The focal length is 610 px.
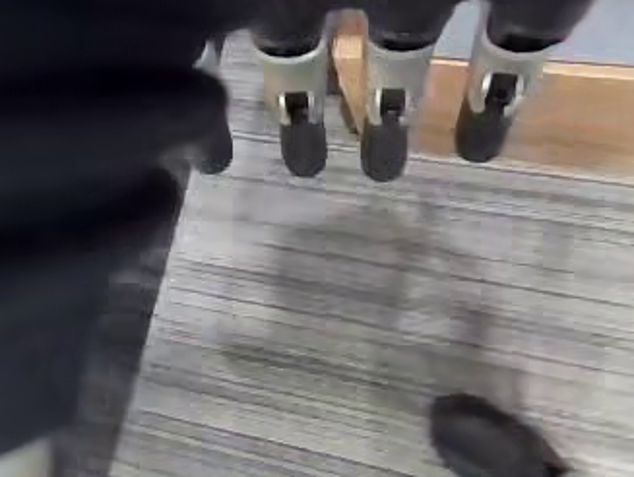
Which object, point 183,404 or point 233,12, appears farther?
point 183,404

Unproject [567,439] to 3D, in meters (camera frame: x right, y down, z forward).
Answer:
(0.230, 0.184, 0.579)

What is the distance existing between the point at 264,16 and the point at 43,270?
0.147ft

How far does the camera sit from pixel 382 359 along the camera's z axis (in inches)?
24.04

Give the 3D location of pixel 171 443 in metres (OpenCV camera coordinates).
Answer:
(-0.150, 0.210, 0.633)

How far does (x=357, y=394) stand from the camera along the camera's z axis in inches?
24.03

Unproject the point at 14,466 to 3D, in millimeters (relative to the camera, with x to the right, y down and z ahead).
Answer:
(-44, 33, 89)

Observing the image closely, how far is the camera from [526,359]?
23.38 inches

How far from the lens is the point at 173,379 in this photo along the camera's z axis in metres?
0.639

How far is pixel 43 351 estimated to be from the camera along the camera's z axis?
6.6 cm

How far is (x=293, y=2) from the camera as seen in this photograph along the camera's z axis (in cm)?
8.7

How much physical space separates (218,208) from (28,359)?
1.941 feet

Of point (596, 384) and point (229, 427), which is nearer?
point (596, 384)

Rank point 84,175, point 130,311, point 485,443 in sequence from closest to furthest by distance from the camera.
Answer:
1. point 84,175
2. point 485,443
3. point 130,311

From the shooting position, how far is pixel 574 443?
57.7 centimetres

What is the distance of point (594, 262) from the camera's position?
599mm

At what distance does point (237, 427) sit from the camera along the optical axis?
2.049 feet

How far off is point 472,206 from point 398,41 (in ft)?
1.707

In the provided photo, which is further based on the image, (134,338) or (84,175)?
(134,338)

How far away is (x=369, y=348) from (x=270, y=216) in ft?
0.554

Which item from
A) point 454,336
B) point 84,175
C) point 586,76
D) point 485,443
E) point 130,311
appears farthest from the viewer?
point 130,311

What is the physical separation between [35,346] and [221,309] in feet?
1.912
